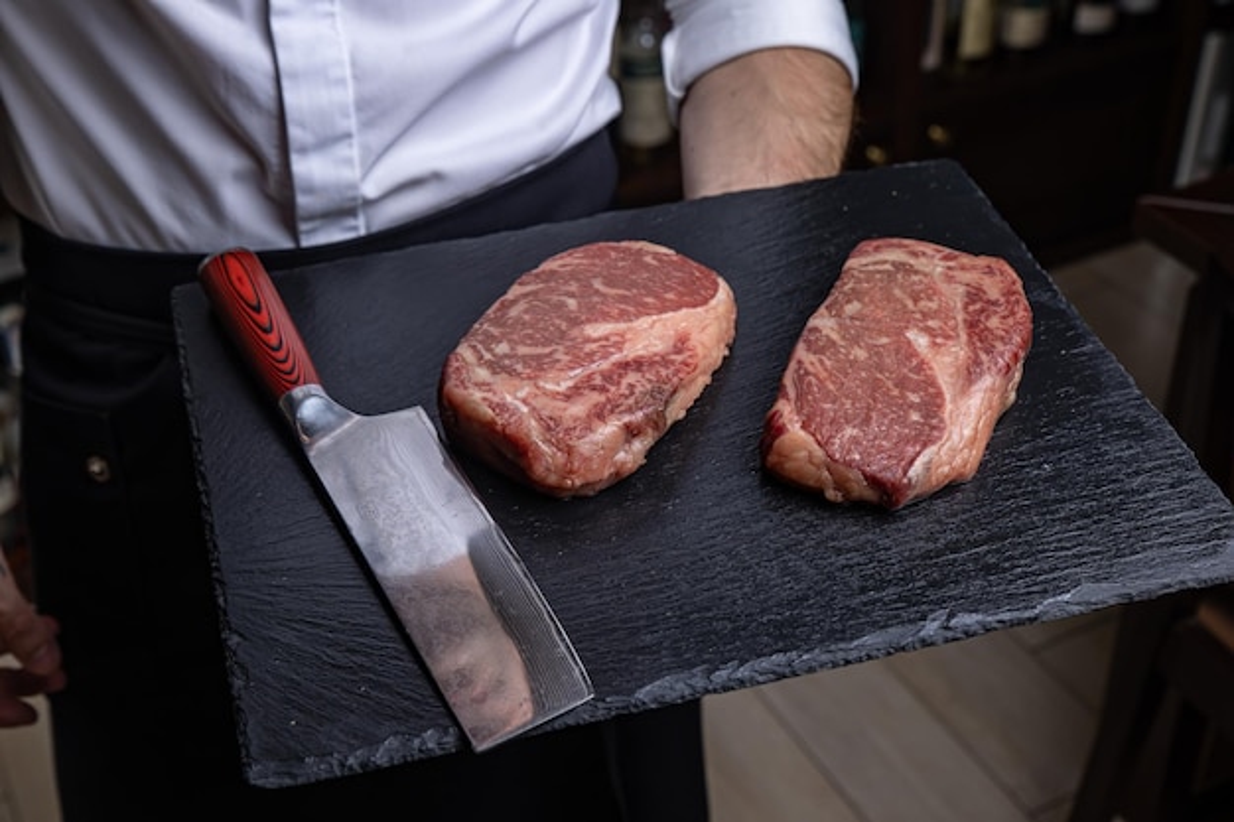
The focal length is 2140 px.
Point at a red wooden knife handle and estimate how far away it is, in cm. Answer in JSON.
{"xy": [257, 320], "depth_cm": 108.5}
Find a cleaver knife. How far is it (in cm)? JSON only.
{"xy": [412, 529], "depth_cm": 100.5}
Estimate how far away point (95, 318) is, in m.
1.212
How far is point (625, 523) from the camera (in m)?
1.026
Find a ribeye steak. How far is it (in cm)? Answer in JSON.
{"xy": [588, 363], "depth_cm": 108.0}
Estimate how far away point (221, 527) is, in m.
1.027
